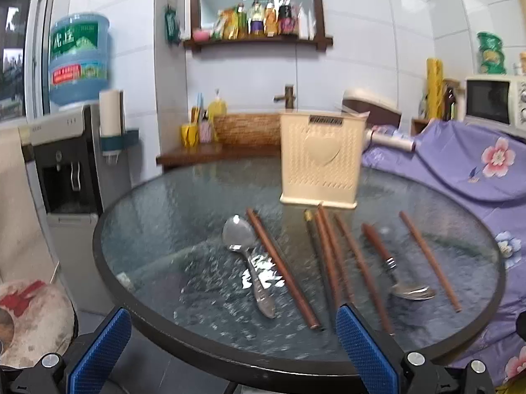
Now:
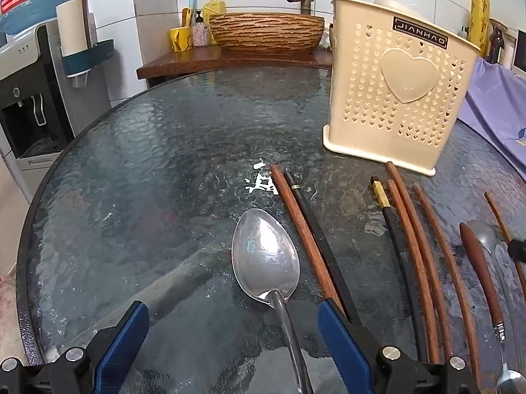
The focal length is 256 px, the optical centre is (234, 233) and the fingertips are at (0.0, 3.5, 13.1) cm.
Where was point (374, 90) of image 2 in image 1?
[303, 162]
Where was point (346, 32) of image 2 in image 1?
[284, 131]
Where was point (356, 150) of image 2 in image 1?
[299, 200]
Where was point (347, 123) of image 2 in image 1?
[291, 185]
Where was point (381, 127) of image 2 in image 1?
[311, 183]
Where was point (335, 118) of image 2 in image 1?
[284, 183]
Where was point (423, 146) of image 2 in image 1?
[340, 190]
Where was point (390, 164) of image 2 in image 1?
[320, 204]
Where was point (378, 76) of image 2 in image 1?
[304, 153]
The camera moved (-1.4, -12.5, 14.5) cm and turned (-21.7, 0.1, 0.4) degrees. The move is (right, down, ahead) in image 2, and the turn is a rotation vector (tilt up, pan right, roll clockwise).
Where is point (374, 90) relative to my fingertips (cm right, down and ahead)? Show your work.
In image 1: (303, 162)
Lens distortion: too large to triangulate
Estimated depth: about 17.4 cm
Right of the camera: about 12.3 cm
Down from the camera: about -12.6 cm
From the fingertips = (right, down, depth) - fingertips = (12.3, -12.6, 17.4) - (0.0, 3.5, 13.1) = (12.3, -16.1, 4.3) cm
Between the fingers? no
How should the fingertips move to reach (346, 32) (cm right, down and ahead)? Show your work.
In image 1: (284, 131)
Lens distortion: too large to triangulate
Estimated depth: about 14.4 cm
Right of the camera: about 9.1 cm
Down from the camera: about -16.2 cm
From the fingertips = (right, down, depth) - fingertips = (9.1, -16.2, 14.4) - (0.0, 3.5, 13.1) = (9.1, -19.7, 1.3) cm
Between the fingers? no
